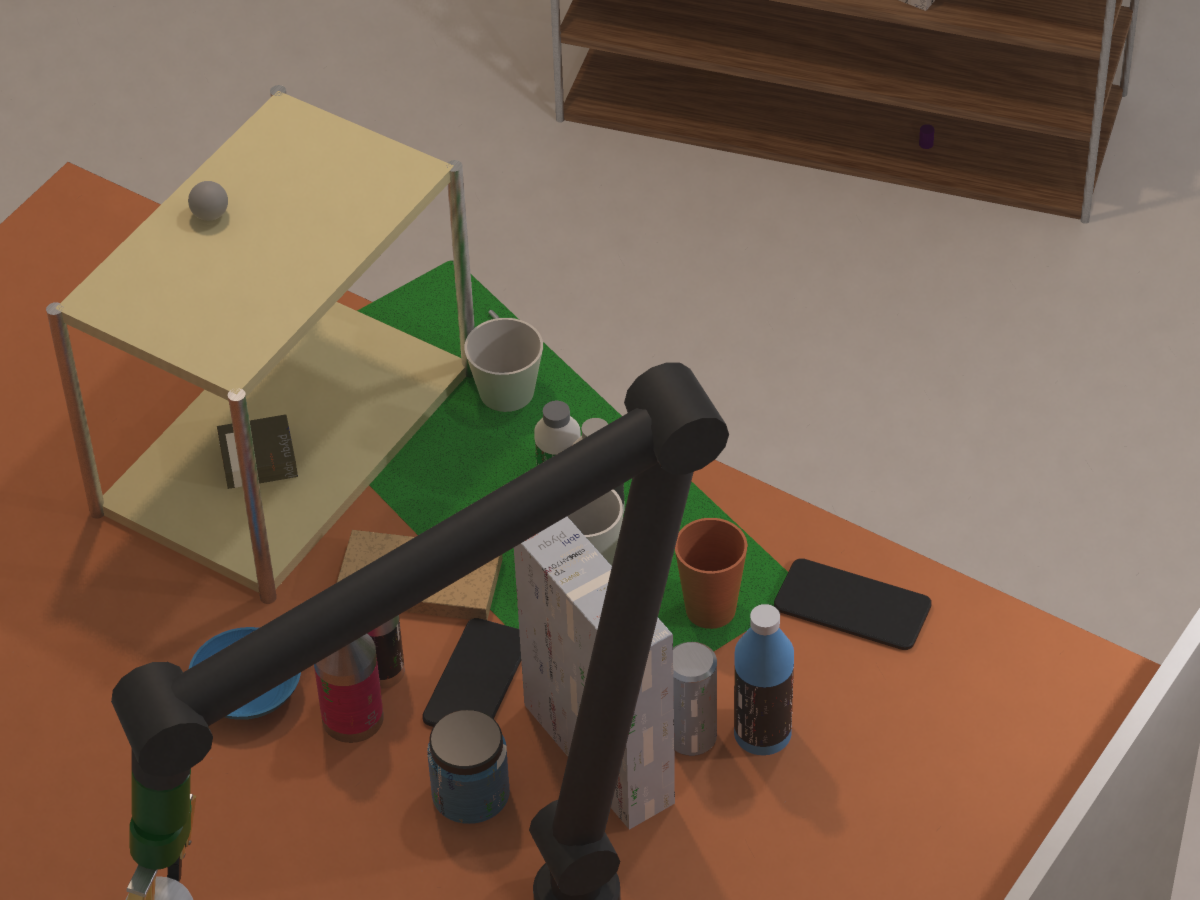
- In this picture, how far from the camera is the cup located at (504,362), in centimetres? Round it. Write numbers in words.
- three hundred eighty-one centimetres
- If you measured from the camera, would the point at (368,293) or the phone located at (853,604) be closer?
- the phone located at (853,604)
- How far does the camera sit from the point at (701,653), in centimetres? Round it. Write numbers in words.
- three hundred thirty-seven centimetres
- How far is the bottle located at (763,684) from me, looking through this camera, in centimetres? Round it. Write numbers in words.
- three hundred thirty-six centimetres
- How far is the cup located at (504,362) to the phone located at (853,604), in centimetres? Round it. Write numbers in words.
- fifty-three centimetres
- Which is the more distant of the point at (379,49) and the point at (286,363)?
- the point at (379,49)
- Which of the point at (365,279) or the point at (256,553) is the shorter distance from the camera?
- the point at (256,553)
